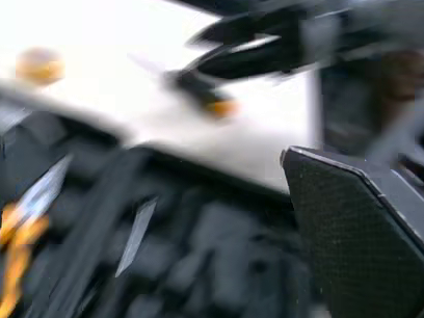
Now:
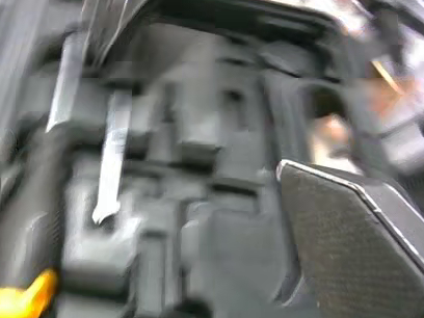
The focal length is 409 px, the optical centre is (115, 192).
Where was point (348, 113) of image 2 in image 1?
hidden
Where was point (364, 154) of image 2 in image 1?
out of view
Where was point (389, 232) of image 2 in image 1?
on the gripper
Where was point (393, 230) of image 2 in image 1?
on the gripper
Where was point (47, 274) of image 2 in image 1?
out of view
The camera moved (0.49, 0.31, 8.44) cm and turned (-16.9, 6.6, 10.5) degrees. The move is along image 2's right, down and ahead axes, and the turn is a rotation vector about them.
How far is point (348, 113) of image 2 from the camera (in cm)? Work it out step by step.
In image 1: hidden, so can't triangulate
Depth ≈ 23.6 cm
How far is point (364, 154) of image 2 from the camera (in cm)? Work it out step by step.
In image 1: out of view, so can't triangulate
Depth ≈ 21.8 cm
